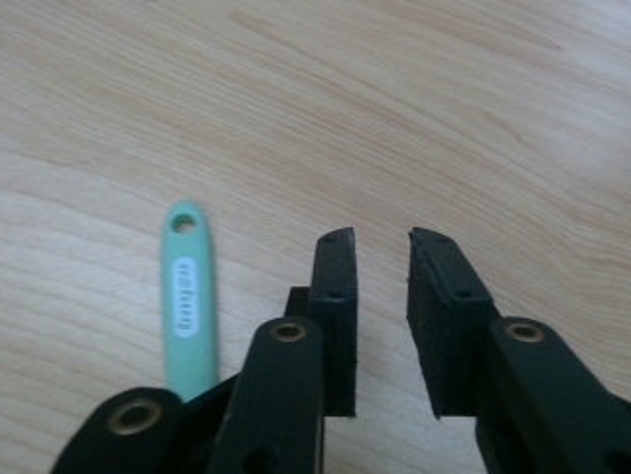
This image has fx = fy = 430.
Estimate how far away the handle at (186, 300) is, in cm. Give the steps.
Real span ≈ 1.4 cm
Endpoints: (163, 301), (214, 300)
Apparent span = √((214 − 163)² + (301 − 300)²) = 51 px
Depth = focal length × real span ÷ apparent span = 430 × 1.4 ÷ 51 = 11.8 cm
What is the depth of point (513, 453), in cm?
6.3
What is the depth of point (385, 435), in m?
0.124
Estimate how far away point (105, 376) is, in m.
0.120
